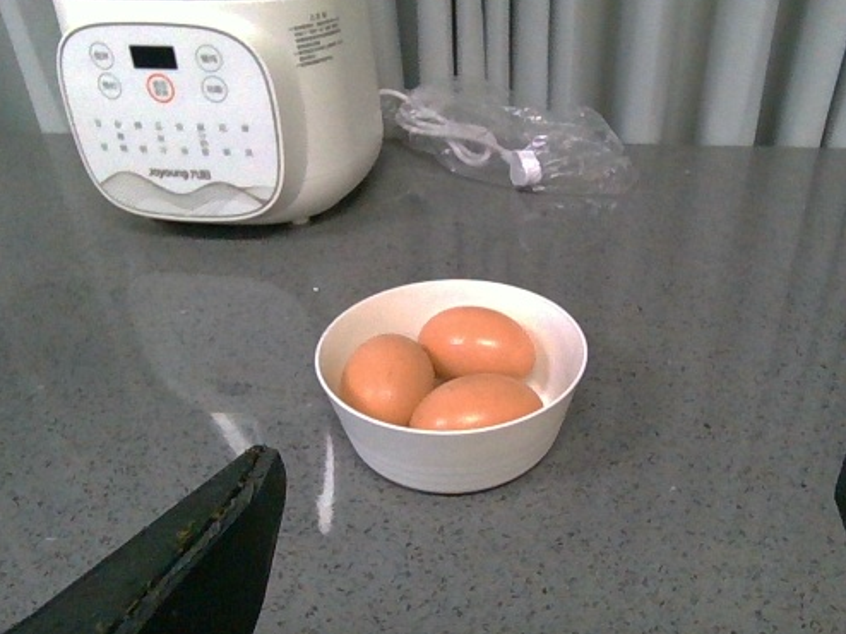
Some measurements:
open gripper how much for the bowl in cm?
11.1
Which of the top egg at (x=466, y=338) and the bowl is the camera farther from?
top egg
